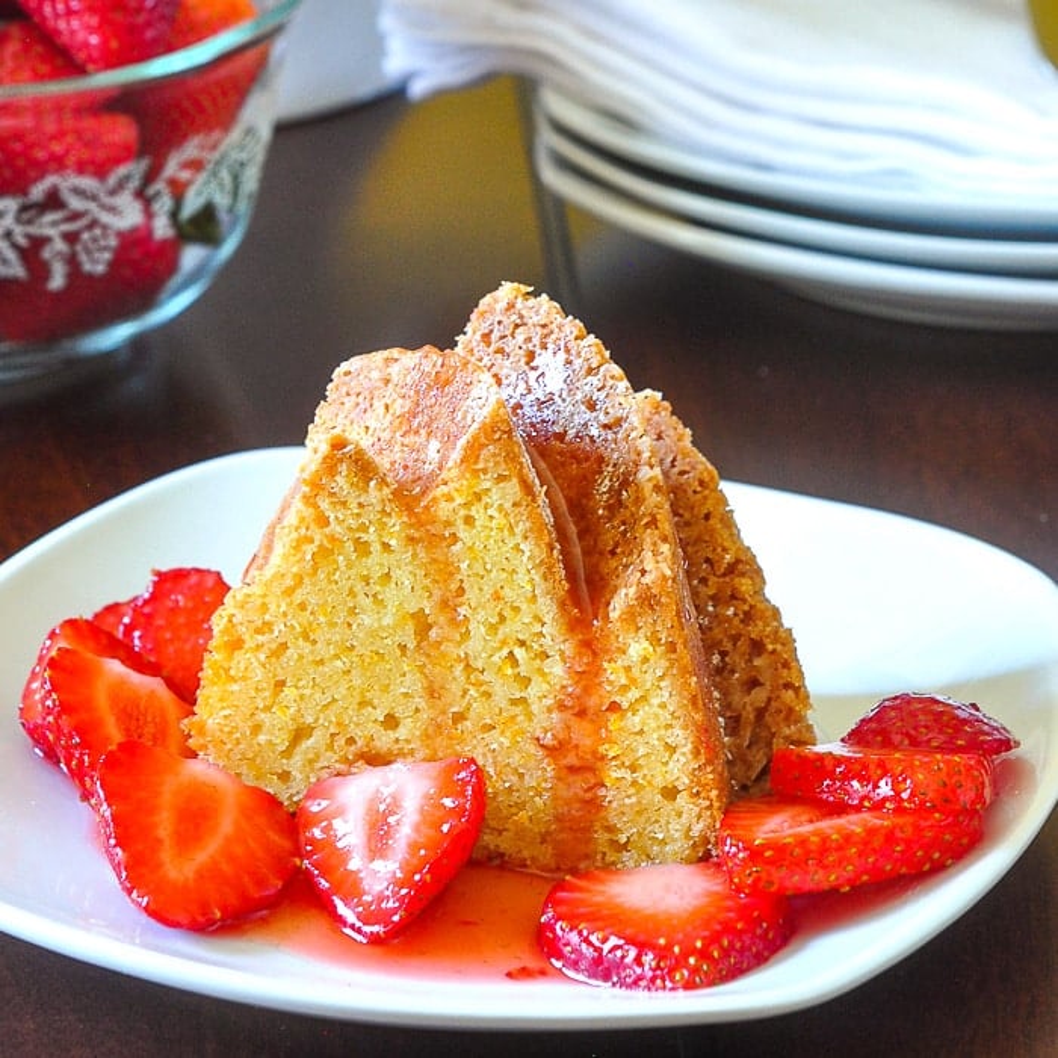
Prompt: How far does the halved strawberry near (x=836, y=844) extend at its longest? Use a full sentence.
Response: The true length of the halved strawberry near (x=836, y=844), not its pixel size, is 3.7 centimetres.

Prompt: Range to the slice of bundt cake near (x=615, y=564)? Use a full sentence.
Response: The z-distance from the camera to the slice of bundt cake near (x=615, y=564) is 40.3 centimetres.

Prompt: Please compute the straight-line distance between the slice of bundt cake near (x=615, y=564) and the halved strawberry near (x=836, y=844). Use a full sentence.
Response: From the slice of bundt cake near (x=615, y=564) to the halved strawberry near (x=836, y=844) it is 5.7 centimetres.

